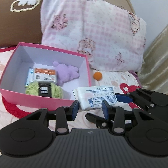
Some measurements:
the point at x=155, y=67/the point at x=76, y=152 farther from lens:
The point at x=155, y=67
farther from camera (the point at x=133, y=83 vs the point at x=162, y=106):
The point at x=133, y=83
depth to the point at x=79, y=78:
42.3 centimeters
